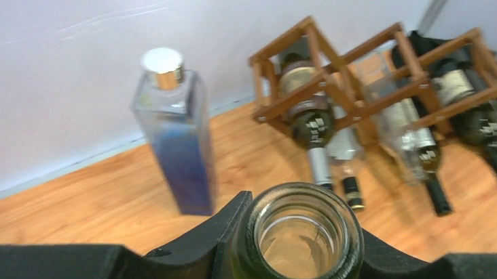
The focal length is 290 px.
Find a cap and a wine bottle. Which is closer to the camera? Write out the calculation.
Cap: pixel (161, 61), depth ≈ 26.0 cm
Wine bottle: pixel (309, 118), depth ≈ 42.6 cm
Compare the depths: 26.0 < 42.6
Closer: cap
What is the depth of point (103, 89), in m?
0.457
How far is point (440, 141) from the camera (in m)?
0.544
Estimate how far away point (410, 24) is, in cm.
85.7
